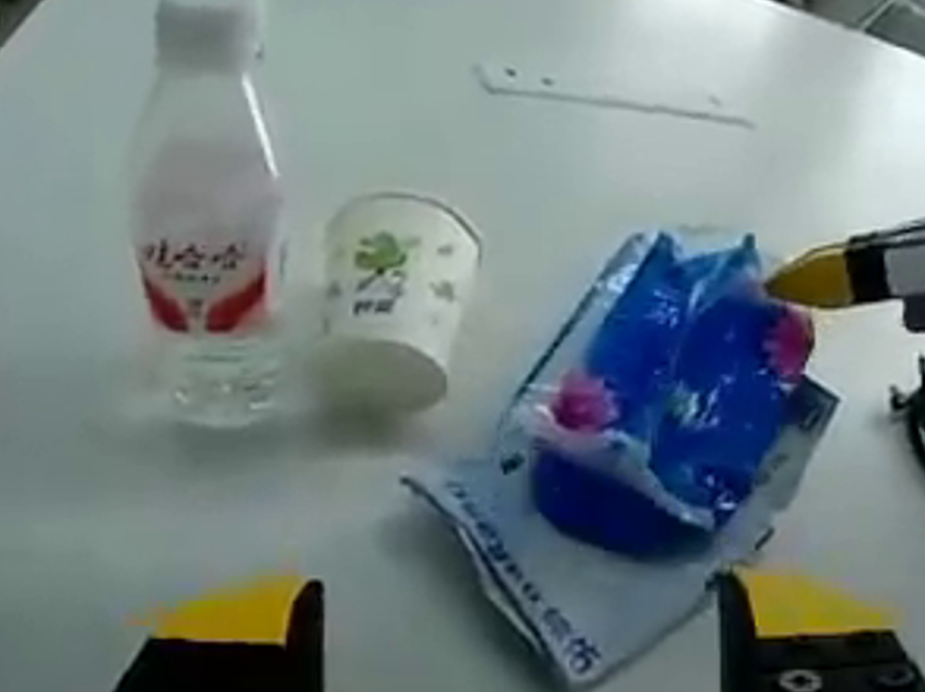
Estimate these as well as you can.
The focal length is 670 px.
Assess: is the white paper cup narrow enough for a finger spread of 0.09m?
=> Yep
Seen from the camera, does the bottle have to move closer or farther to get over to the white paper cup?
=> farther
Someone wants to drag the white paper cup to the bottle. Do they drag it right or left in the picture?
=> left
